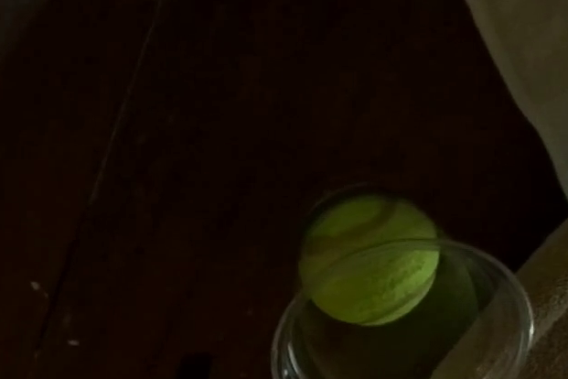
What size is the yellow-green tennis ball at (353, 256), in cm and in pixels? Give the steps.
True span ≈ 5.7 cm
Opposite edges: (302, 247), (434, 271)
Span in the image = √((434 - 302)² + (271 - 247)²) = 134 px
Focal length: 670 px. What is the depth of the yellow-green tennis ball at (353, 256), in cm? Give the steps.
Depth = focal length × true span / span in the image = 670 × 5.7 / 134 = 28.5 cm
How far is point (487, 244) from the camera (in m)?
0.339
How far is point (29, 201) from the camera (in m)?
0.312
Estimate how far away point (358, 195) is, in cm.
31.9
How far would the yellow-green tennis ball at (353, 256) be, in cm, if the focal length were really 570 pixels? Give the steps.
Depth = focal length × true span / span in the image = 570 × 5.7 / 134 = 24.2 cm
